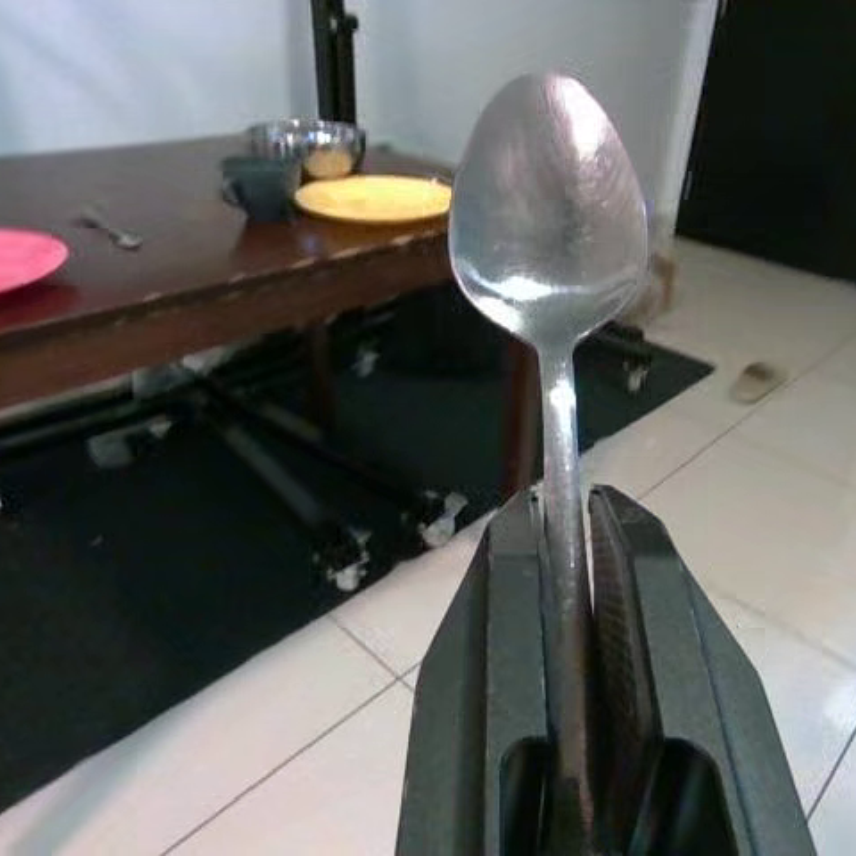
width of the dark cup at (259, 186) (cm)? 7.8 cm.
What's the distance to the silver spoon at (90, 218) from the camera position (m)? 0.789 m.
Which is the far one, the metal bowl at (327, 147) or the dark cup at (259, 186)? The metal bowl.
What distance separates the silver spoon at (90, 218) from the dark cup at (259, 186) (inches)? 7.3 in.
